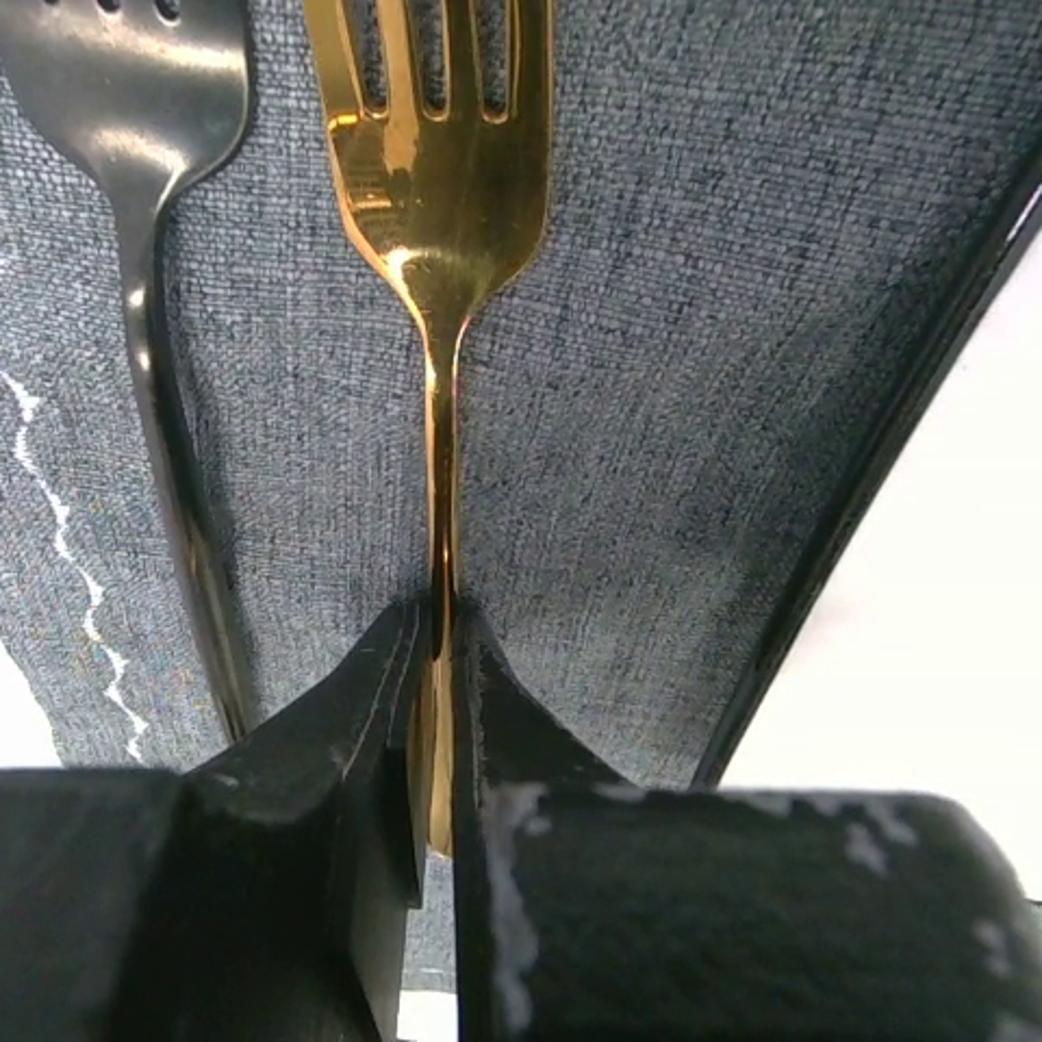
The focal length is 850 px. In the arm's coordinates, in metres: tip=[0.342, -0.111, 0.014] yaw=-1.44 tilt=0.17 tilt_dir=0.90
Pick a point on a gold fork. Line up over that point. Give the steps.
Gold fork: pixel (439, 185)
Going straight down, the gripper lands at: (443, 621)
Gap right in the picture ≈ 0.002 m
Gap up in the picture ≈ 0.078 m
Picture right, in the arm's axes = (cos(yaw), sin(yaw)) = (cos(-1.44), sin(-1.44)) = (0.130, -0.991)
Picture up, in the arm's axes = (-sin(yaw), cos(yaw)) = (0.991, 0.130)
Move = gap right · picture right + gap up · picture up = 0.002 · (0.130, -0.991) + 0.078 · (0.991, 0.130) = (0.078, 0.008) m
Target = tip + move = (0.342, -0.111) + (0.078, 0.008) = (0.420, -0.103) m
Length of the move = √(0.078² + 0.008²) = 0.078 m
Lined up before the move (within 0.02 m)? 0.078 ≥ 0.02, so no
